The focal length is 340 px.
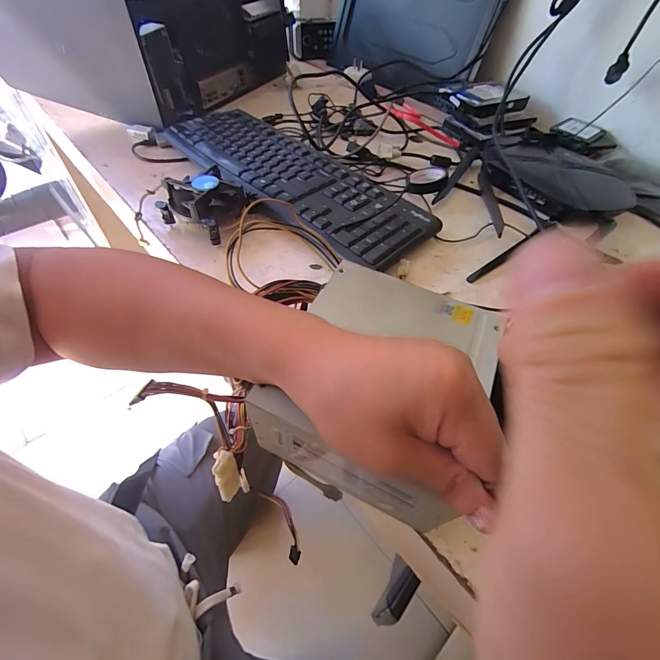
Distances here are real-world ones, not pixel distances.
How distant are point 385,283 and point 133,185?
0.407 meters

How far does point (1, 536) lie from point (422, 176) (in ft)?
1.854

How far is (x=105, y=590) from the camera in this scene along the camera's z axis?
26.2cm

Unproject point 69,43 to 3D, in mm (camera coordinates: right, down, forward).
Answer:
(-373, -413, 484)

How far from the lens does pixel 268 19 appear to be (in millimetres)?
608

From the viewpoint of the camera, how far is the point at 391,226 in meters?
0.406

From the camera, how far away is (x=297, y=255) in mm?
412

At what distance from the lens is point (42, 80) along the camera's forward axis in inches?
21.45

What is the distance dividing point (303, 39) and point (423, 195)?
558mm

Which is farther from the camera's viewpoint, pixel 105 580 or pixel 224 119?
pixel 224 119

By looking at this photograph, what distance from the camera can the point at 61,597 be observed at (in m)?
0.226

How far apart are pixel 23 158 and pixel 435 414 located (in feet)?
5.743

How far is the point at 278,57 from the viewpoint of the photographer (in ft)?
2.208

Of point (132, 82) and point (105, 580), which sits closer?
point (105, 580)

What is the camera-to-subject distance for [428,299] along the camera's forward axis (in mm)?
269

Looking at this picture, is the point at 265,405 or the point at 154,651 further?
the point at 154,651

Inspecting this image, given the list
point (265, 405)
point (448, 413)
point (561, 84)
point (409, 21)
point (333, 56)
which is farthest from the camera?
point (333, 56)

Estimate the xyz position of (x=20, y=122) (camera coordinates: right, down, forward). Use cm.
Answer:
(-103.0, -69.6, 114.1)

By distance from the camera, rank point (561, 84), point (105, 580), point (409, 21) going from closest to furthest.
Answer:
point (105, 580), point (561, 84), point (409, 21)

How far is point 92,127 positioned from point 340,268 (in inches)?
21.54

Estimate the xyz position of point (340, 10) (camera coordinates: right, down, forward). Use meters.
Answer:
(0.026, -0.708, 0.732)

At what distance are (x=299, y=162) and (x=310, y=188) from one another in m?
0.060

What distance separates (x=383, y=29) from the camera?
691 mm
